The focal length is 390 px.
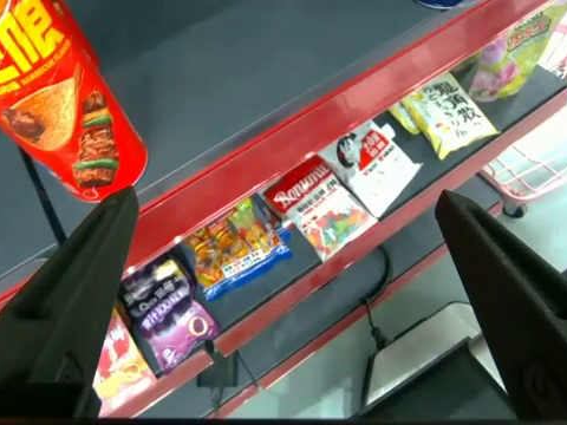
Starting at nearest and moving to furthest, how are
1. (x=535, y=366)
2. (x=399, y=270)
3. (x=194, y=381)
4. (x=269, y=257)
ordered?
1. (x=535, y=366)
2. (x=269, y=257)
3. (x=194, y=381)
4. (x=399, y=270)

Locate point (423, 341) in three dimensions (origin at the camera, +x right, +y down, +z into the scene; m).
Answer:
(0.313, 0.292, 0.886)

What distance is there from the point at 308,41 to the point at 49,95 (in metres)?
0.222

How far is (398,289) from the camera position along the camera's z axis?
1.114 metres

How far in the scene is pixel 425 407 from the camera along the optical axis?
0.909ft

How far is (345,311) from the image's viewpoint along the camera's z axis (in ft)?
3.381

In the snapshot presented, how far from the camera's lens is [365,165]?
2.288 ft

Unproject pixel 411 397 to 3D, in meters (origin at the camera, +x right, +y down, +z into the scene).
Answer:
(0.092, 0.133, 0.281)

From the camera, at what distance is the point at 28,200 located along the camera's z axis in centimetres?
27.7

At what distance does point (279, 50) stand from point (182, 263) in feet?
1.398

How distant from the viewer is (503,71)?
0.744 meters

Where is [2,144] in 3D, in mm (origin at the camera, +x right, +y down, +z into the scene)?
(-234, -57, 306)

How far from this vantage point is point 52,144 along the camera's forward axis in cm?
20.9

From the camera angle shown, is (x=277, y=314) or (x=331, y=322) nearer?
(x=277, y=314)

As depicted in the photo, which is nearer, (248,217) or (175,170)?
(175,170)

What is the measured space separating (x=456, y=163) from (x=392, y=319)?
508 mm

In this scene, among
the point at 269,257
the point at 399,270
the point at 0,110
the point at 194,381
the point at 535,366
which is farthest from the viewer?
the point at 399,270

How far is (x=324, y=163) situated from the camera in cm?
70.7

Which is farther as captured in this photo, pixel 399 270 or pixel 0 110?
pixel 399 270

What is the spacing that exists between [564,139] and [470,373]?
1.297m

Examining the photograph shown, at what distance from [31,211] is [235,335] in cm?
43.4

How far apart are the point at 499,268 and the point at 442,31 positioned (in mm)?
294

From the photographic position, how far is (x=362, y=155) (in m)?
0.709
